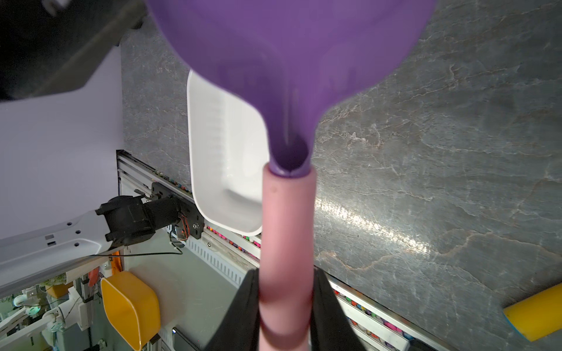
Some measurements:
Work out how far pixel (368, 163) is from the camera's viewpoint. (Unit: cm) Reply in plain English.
The z-distance from the camera to pixel (368, 163) is 25.4 cm.
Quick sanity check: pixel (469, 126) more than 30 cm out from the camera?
nope
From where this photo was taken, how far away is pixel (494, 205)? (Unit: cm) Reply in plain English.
Measured from the camera, pixel (494, 205) is 20.1 cm away.
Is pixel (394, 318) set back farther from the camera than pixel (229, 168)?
nope
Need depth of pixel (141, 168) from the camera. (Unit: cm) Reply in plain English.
Relative to the camera, pixel (141, 168) sits at a depth of 54.2 cm.
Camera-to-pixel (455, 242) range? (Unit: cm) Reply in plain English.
Pixel (455, 242) sits 22.1 cm from the camera.
